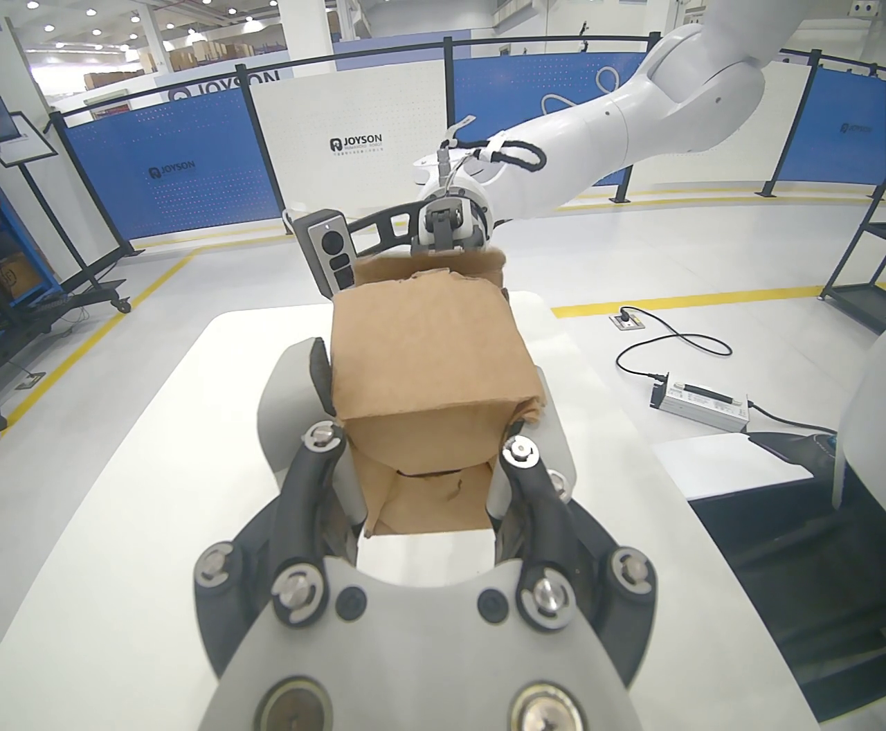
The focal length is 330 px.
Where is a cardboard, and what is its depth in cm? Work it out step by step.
Position in the image: (435, 372)
Opposite edges: (333, 398), (542, 387)
Size in pixels = √((542 - 333)² + (398 - 387)²) = 209 px
Actual size ≈ 6.7 cm
Distance = focal length × actual size / size in pixels = 330 × 6.7 / 209 = 10.6 cm
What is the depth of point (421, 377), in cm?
10.9
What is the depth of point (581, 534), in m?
0.08
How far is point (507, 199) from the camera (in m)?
0.32
